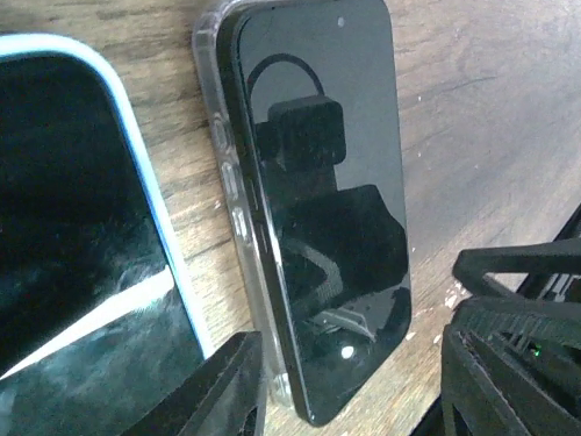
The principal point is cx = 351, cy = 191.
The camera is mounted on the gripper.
How would the fingertips need to move, in inches along the camera axes x right, y down, z forward, to reach the black phone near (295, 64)? Give x, y, z. Answer: (-0.6, -2.8, 1.4)
